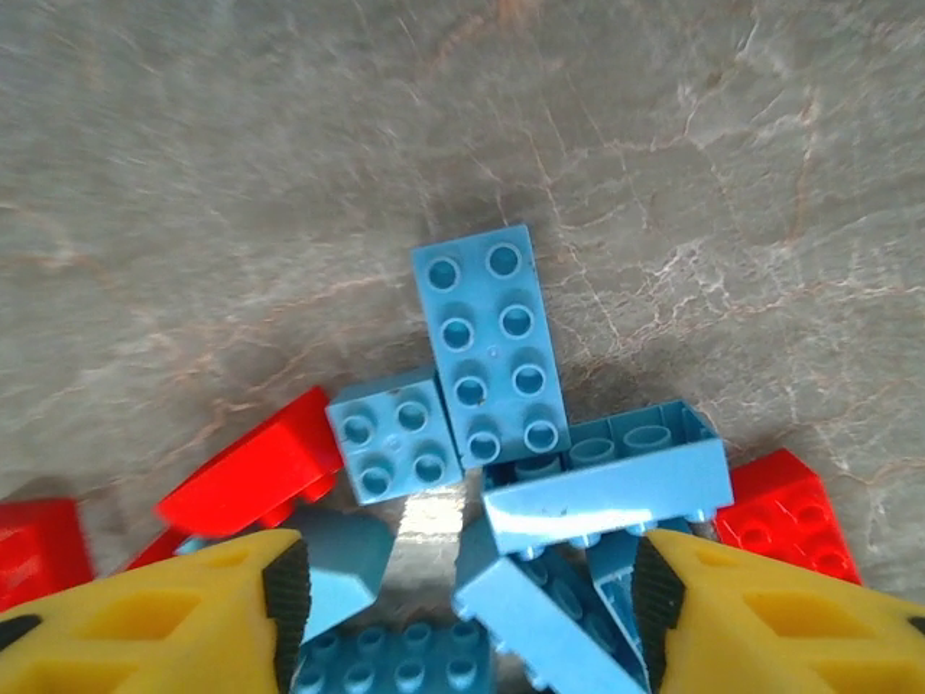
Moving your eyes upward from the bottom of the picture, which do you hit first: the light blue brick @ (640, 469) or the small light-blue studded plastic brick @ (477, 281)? the light blue brick
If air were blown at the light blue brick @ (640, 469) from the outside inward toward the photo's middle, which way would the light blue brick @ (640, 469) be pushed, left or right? left
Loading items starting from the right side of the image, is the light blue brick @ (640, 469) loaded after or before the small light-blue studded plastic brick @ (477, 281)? before
